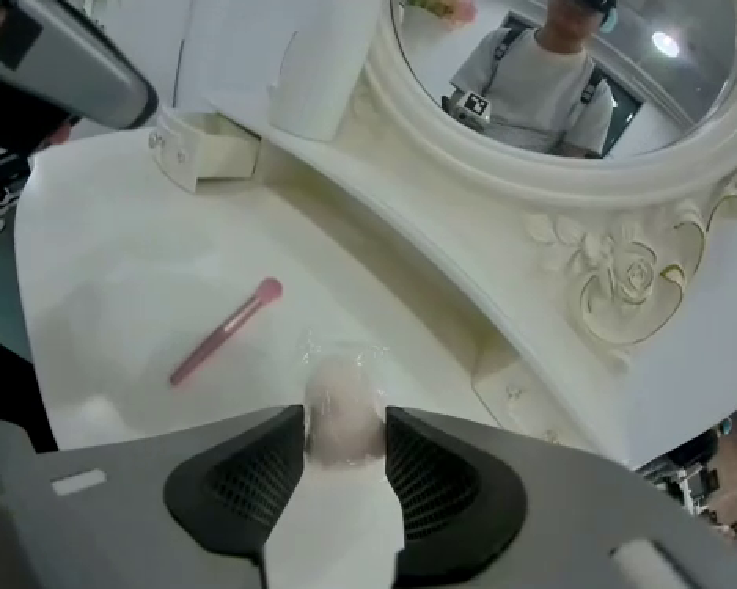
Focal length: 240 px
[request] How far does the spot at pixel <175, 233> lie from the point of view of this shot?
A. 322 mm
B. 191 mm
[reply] B
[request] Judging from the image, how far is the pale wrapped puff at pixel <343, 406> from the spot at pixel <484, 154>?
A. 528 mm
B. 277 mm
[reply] B
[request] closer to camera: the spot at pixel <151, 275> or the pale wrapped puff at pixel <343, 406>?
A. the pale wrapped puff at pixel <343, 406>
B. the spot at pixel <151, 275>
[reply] A
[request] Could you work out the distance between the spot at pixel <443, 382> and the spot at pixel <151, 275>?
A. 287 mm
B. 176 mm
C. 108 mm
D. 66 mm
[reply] A
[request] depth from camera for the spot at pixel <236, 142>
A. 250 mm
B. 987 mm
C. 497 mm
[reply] A
